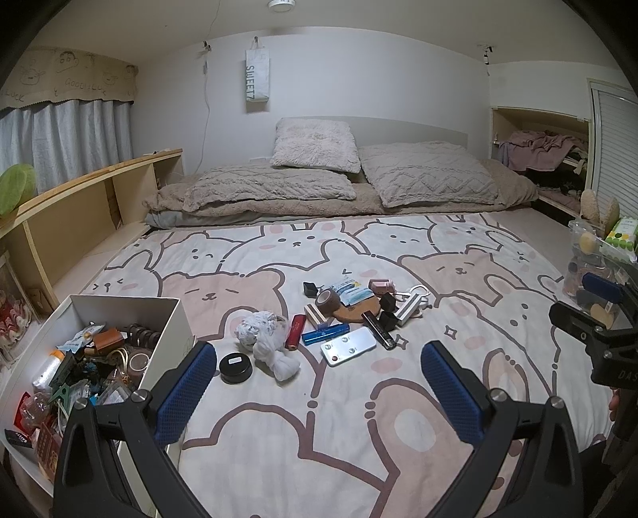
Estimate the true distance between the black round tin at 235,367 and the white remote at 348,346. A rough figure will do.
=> 17 cm
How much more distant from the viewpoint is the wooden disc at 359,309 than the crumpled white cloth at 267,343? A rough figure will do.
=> 11 cm
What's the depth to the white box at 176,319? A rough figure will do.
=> 27 cm
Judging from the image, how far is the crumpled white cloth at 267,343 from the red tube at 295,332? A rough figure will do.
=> 8 cm
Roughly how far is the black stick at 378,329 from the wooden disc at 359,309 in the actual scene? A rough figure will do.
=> 7 cm
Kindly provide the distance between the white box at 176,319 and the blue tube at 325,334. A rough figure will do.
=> 23 cm
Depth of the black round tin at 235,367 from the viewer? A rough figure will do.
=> 32 cm
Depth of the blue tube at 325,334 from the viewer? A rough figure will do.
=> 39 cm
